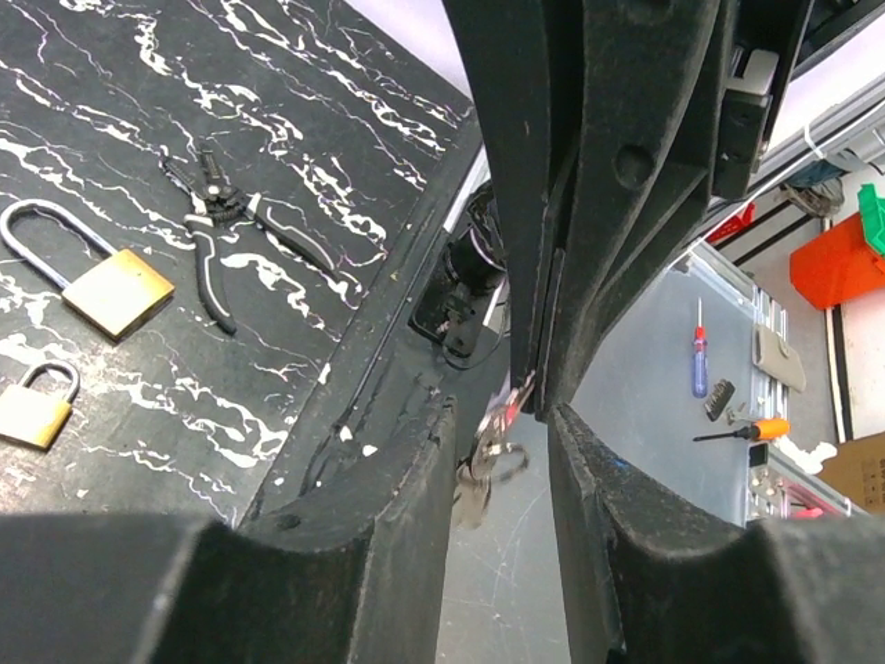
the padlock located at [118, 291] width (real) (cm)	4.9
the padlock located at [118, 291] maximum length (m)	0.119
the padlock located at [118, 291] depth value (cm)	42.8
